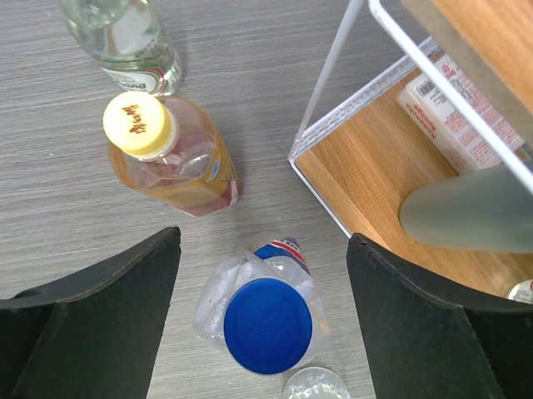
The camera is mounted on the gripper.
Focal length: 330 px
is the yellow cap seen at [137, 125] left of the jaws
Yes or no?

Yes.

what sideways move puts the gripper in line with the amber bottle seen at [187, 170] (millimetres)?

Estimate: 44 mm to the left.

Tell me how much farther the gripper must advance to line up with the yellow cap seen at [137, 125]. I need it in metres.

0.042 m.

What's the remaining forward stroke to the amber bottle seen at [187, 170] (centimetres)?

5.1 cm ahead.

